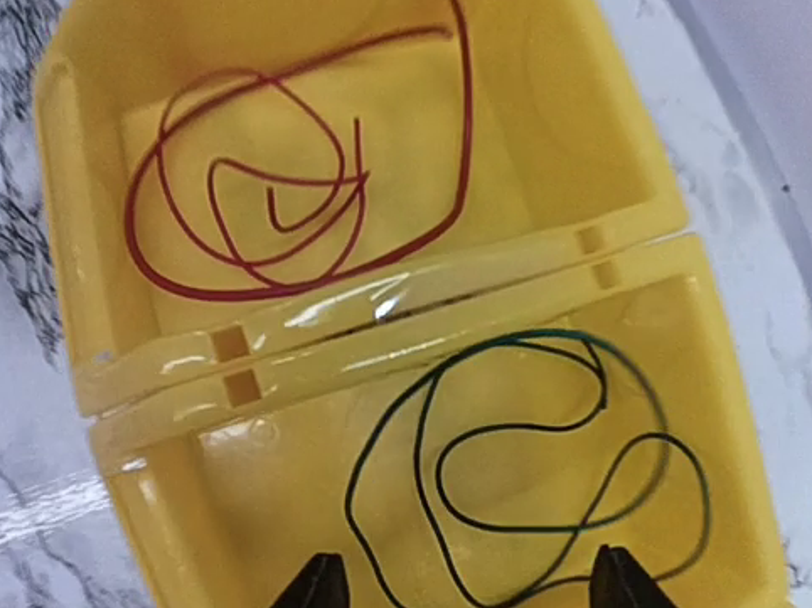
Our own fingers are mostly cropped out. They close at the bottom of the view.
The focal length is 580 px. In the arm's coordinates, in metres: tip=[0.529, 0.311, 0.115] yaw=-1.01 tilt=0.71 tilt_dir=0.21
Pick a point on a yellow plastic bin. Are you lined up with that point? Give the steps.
Yellow plastic bin: at (324, 123)
Going straight down, the gripper lands at: (385, 497)
Gap right in the image ≈ -0.026 m
Gap up in the image ≈ 0.133 m
Image right, in the arm's axes = (cos(yaw), sin(yaw)) = (cos(-1.01), sin(-1.01)) = (0.532, -0.847)
Image up, in the arm's axes = (-sin(yaw), cos(yaw)) = (0.847, 0.532)
Move = gap right × image right + gap up × image up = -0.026 × (0.532, -0.847) + 0.133 × (0.847, 0.532) = (0.099, 0.093) m
Target = tip + move = (0.529, 0.311) + (0.099, 0.093) = (0.628, 0.404) m
Distance to move = √(0.099² + 0.093²) = 0.136 m
Lined up (within 0.02 m)? 0.136 ≥ 0.02, so no
